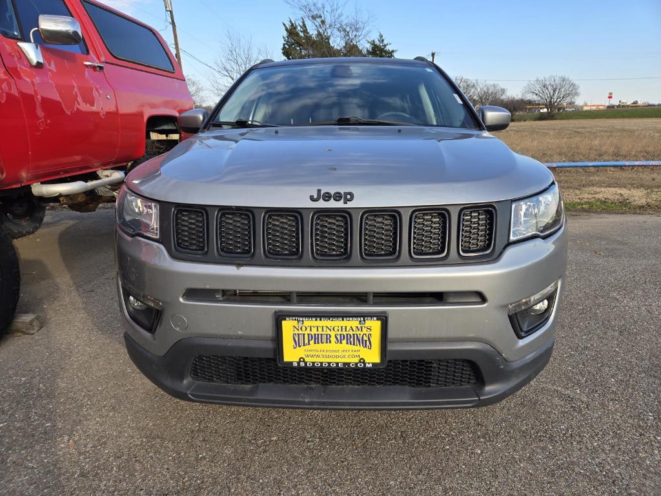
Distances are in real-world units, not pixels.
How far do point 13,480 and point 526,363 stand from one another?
6.50ft

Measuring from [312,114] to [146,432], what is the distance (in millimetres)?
1850

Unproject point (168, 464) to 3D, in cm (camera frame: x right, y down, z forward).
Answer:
(-65, 86, 185)

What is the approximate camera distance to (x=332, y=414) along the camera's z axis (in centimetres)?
216

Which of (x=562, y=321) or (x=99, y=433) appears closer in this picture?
(x=99, y=433)

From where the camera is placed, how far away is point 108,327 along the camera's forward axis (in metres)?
3.05

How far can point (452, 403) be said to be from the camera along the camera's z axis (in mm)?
1685

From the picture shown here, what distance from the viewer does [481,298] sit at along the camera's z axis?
5.24 ft

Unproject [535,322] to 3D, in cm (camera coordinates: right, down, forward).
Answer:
(79, 29, 178)

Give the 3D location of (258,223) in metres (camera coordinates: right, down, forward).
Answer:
(-0.25, -0.08, 1.60)

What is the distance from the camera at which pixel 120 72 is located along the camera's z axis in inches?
159

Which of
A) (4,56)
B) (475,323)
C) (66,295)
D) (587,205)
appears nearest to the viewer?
(475,323)

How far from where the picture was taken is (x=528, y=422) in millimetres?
2078

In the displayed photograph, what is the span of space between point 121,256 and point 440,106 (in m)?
1.97

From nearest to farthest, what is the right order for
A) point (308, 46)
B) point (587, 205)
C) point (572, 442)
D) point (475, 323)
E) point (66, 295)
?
point (475, 323) < point (572, 442) < point (66, 295) < point (587, 205) < point (308, 46)

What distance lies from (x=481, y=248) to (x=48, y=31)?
2931 mm

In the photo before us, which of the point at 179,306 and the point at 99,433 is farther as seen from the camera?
the point at 99,433

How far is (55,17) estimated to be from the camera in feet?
9.55

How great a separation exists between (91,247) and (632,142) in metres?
18.4

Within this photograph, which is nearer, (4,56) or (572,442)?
(572,442)

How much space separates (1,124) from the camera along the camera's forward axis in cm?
262

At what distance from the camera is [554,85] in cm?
7762

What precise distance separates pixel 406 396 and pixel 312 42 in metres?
25.6
